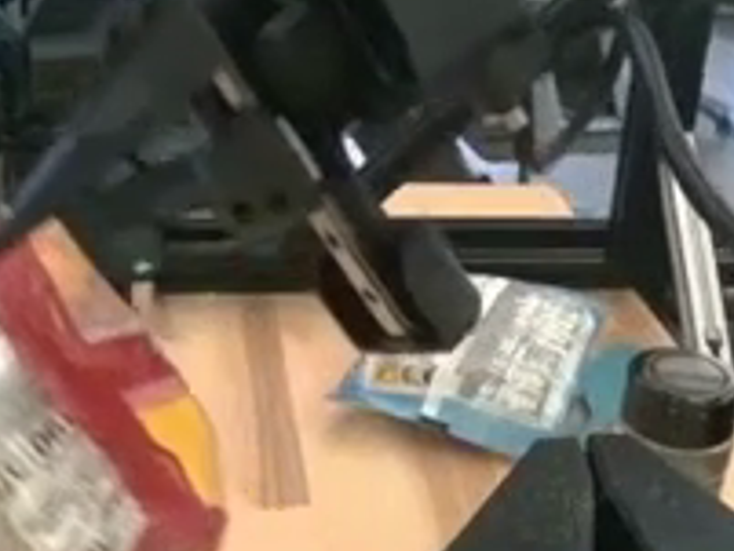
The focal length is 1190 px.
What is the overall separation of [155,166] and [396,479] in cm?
28.0

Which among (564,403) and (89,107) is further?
(564,403)

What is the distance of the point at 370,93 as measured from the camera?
1.062 feet

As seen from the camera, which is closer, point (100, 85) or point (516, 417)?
point (100, 85)

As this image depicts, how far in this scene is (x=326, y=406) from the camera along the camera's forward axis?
1.992 feet

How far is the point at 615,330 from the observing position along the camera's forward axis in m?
0.699

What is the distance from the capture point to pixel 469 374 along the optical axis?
0.576 meters

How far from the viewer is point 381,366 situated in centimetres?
59.1

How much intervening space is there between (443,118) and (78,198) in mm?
97

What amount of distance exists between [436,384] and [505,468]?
0.172 feet

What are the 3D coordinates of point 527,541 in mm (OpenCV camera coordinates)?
(11, 18, 81)

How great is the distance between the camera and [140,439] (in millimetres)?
279

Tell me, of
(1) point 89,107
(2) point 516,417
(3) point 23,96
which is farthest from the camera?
(3) point 23,96

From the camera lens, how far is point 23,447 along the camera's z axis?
275 millimetres

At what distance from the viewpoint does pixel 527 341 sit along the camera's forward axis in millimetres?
595

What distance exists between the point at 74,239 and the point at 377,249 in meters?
0.085

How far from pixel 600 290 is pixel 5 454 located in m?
0.533

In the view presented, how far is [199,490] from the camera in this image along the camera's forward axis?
0.282 meters

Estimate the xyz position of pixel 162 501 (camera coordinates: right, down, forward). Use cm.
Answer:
(-4.6, 5.2, 27.5)

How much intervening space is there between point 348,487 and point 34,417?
28.5 cm

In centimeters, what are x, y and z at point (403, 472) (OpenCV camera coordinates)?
(1.9, 9.3, 55.8)

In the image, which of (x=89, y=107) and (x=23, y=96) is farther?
(x=23, y=96)

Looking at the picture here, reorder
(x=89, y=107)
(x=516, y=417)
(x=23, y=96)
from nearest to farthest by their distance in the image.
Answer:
(x=89, y=107), (x=516, y=417), (x=23, y=96)
